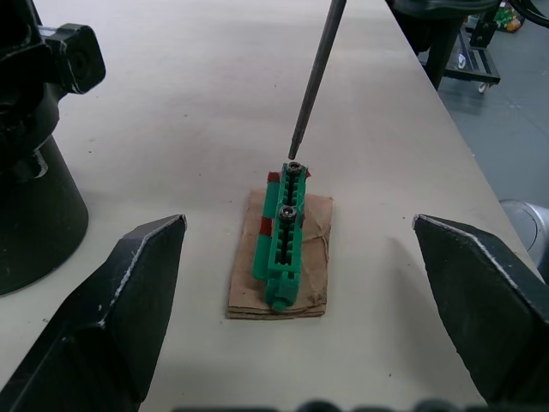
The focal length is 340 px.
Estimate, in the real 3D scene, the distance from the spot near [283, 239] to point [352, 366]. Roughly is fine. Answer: 0.04 meters
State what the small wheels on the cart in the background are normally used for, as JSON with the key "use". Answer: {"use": "letting the cart roll across the floor"}
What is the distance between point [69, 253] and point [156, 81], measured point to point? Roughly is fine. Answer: 0.13 meters
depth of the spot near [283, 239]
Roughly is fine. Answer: 0.10 meters
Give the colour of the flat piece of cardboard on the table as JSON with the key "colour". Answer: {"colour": "brown"}
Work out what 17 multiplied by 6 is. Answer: 17 multiplied by 6 is 102.
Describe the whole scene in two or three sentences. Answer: A green plastic part with two screws in it sits on a piece of brown cardboard on a pale tabletop, with a thin dark metal rod pointing down at one of the screws. Dark gripper jaws frame the part on both sides, and a black piece of equipment stands at the left. Beyond the table's edge, a grey floor and part of a wheeled cart can be seen.
